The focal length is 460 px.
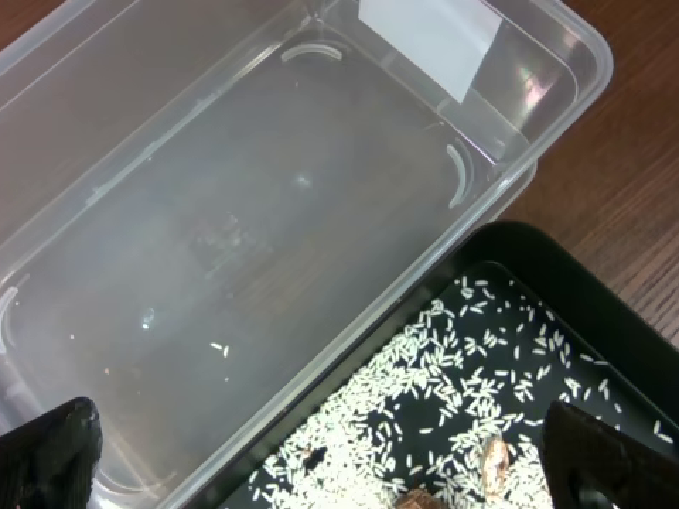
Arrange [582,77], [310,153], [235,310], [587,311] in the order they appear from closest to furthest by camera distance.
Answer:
[582,77] → [587,311] → [235,310] → [310,153]

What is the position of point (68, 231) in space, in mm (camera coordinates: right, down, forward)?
(-163, -14, 267)

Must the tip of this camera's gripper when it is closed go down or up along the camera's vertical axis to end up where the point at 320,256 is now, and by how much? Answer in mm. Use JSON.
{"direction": "up", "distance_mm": 33}

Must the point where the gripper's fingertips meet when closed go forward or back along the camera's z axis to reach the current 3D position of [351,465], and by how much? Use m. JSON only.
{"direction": "forward", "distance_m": 0.136}

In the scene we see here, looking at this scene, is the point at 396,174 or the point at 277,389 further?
the point at 396,174

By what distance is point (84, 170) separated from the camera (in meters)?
0.26

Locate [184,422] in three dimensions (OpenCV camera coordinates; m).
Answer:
(-0.082, 0.088, 0.238)

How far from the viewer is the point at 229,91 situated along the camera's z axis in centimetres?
28.5

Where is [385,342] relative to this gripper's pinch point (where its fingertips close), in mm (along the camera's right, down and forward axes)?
(29, 13, 151)

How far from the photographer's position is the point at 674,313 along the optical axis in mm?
246

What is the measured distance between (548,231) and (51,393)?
0.29m

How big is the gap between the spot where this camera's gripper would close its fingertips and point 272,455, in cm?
15.9

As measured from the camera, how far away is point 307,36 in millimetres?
292

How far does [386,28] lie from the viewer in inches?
9.94

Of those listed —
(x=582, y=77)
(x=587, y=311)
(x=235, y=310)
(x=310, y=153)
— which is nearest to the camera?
(x=582, y=77)

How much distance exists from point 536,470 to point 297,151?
0.693 ft

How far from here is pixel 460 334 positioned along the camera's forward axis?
9.66 inches

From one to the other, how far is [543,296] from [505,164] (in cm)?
7.5

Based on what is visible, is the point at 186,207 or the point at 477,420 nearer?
the point at 477,420

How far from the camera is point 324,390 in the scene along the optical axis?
236 millimetres

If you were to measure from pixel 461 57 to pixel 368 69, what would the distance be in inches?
2.92

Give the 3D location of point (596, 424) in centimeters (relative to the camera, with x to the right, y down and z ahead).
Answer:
(4.5, 3.0, 8.2)

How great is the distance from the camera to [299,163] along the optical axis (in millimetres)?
272

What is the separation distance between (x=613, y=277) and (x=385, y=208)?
0.418ft

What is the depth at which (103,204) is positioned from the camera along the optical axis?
10.65 inches

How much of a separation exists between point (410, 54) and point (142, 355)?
223mm

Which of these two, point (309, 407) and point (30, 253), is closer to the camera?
point (309, 407)
